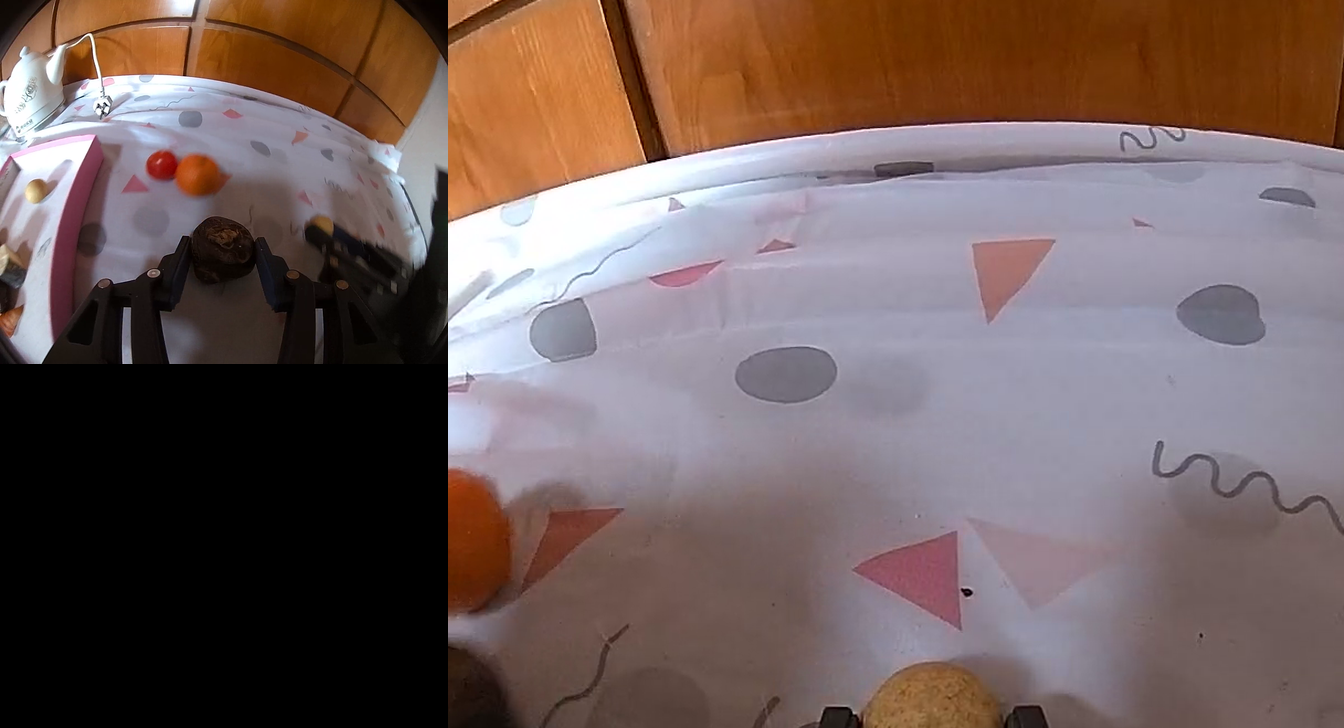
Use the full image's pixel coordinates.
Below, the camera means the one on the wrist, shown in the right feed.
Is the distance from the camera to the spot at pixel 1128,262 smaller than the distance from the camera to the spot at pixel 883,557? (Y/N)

N

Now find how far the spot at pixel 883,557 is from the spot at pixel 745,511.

4 cm

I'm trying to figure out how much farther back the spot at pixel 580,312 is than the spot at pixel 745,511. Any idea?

7 cm

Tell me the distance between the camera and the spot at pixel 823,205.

32 cm

